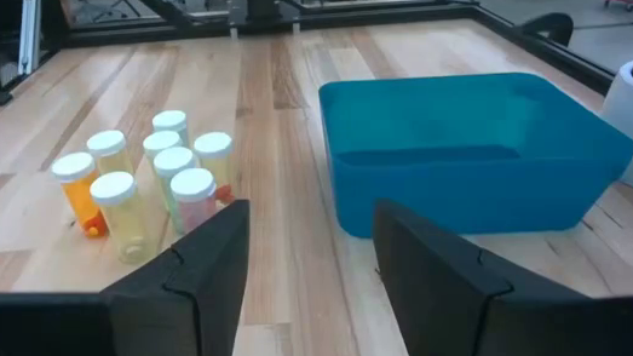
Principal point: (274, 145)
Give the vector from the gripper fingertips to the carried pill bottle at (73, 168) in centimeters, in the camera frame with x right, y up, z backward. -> (-14.7, 0.4, -15.3)
